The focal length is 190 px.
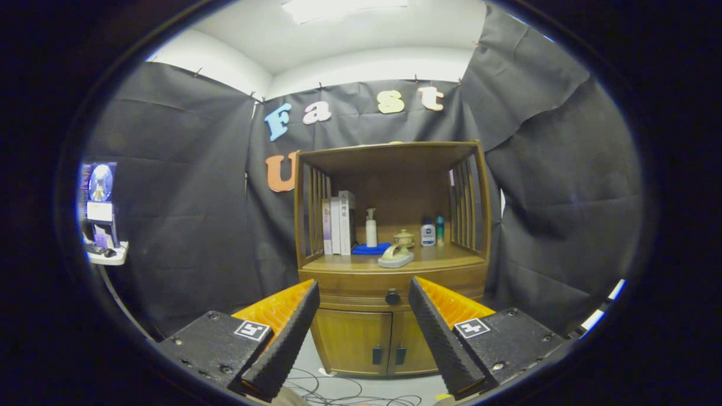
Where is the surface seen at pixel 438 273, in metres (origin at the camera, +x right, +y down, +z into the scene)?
(0.211, 0.219, 0.451)

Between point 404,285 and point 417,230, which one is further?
point 417,230

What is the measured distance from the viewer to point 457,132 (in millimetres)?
1199

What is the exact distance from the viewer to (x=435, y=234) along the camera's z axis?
2.651 feet

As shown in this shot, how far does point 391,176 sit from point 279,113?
3.758 feet

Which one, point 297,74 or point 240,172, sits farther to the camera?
point 297,74

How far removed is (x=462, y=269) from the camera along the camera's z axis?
0.44m

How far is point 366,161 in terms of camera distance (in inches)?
26.32

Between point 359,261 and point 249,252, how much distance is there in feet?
2.98

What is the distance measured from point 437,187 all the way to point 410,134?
629mm

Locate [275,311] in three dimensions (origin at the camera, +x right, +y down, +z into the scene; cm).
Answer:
(-5.2, 7.5, 8.7)

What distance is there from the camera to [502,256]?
0.89 metres

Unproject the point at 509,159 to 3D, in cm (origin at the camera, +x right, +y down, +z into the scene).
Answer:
(90.0, -31.3, 85.4)

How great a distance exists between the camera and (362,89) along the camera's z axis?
132.6 cm

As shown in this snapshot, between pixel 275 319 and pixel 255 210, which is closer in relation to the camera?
pixel 275 319

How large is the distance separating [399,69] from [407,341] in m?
2.36

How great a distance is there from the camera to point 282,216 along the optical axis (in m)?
1.17

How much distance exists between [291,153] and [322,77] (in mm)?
1298

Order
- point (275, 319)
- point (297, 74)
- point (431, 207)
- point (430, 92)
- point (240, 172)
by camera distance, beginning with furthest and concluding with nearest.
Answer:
1. point (297, 74)
2. point (430, 92)
3. point (240, 172)
4. point (431, 207)
5. point (275, 319)

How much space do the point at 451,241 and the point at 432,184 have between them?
12.32 inches

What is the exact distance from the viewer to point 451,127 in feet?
3.94

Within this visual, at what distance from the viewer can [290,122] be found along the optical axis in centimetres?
126.9

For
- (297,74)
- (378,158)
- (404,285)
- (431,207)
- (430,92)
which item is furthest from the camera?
(297,74)
